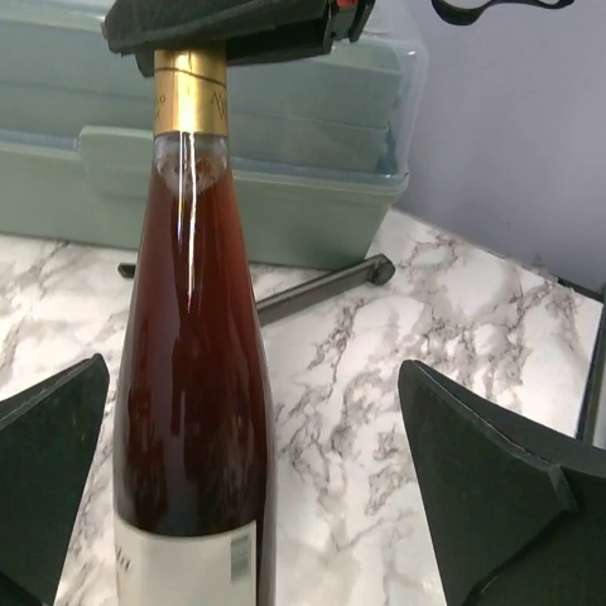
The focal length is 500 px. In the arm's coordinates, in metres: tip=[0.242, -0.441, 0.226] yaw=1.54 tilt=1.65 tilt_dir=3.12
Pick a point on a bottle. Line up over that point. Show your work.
Bottle: at (192, 423)
Where the gripper would land: (225, 583)
Offset right in the picture ≈ -0.018 m
Offset up in the picture ≈ 0.005 m
Picture right, in the arm's axes = (cos(yaw), sin(yaw)) = (cos(1.54), sin(1.54)) = (0.031, 1.000)
Picture up, in the arm's axes = (-sin(yaw), cos(yaw)) = (-1.000, 0.031)
Move = offset right · picture right + offset up · picture up = -0.018 · (0.031, 1.000) + 0.005 · (-1.000, 0.031) = (-0.006, -0.018) m
Target = tip + move = (0.242, -0.441) + (-0.006, -0.018) = (0.236, -0.459) m
Distance to move = √((-0.006)² + (-0.018)²) = 0.019 m
Already lined up (within 0.02 m)? 0.019 < 0.02, so yes
